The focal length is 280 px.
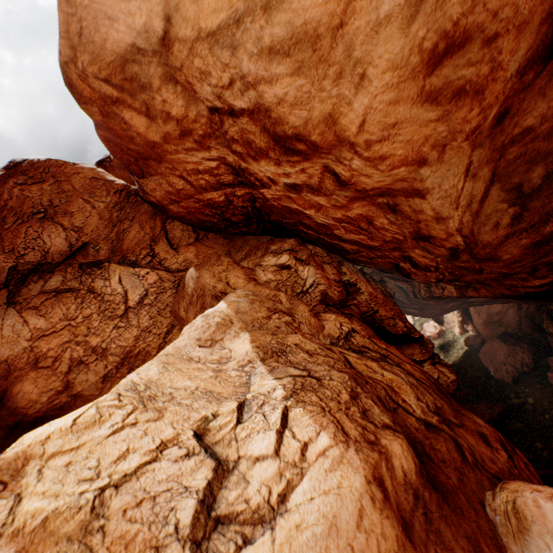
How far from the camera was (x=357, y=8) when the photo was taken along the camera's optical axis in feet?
22.7

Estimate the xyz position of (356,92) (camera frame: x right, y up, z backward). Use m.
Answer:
(2.23, 5.12, -7.71)

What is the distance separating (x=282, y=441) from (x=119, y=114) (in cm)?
1249

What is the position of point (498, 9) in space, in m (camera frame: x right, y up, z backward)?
(5.28, 6.35, -6.59)

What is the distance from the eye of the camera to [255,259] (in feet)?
49.1

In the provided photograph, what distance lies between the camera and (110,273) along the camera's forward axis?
14.9 meters

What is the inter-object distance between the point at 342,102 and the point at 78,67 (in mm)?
8761

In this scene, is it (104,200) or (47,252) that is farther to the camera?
(104,200)

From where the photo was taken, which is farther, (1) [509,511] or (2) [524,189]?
(2) [524,189]

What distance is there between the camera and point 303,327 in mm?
10719

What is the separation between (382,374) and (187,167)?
12.1 metres

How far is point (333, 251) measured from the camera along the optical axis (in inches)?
618

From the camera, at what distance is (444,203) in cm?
933

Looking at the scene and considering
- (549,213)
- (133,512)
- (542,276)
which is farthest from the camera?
(542,276)

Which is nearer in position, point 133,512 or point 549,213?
point 133,512

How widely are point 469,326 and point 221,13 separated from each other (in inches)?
1320

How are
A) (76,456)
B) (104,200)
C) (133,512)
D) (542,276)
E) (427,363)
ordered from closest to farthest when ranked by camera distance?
(133,512) < (76,456) < (542,276) < (427,363) < (104,200)

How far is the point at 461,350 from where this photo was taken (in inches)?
1161

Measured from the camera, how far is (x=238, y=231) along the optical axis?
60.7 feet

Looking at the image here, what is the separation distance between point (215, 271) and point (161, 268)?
486 cm

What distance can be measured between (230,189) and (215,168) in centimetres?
157

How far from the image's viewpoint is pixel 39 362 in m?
12.2

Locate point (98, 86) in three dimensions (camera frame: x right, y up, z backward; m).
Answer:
(-6.28, 6.67, -9.73)
